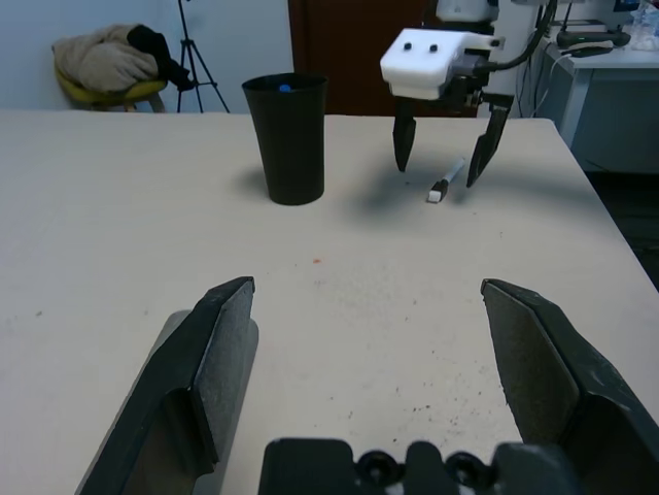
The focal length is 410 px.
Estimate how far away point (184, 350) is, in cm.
8.1
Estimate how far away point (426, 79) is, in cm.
27.1
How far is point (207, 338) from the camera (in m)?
0.084
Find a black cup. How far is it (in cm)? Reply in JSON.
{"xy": [286, 102], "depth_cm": 33.9}
